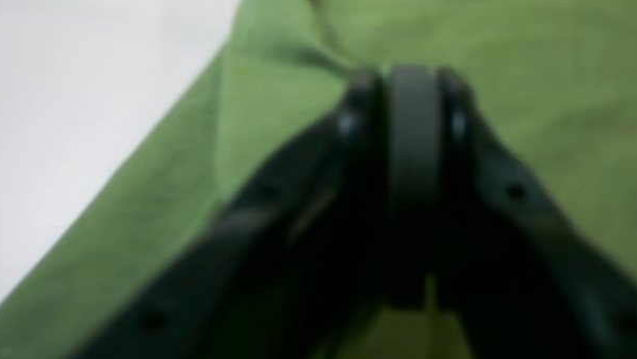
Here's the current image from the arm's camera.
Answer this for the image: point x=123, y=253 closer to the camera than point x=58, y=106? yes
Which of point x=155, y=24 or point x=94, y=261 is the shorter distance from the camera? point x=94, y=261
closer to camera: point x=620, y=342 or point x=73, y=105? point x=620, y=342
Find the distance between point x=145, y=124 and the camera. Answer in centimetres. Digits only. 26.0
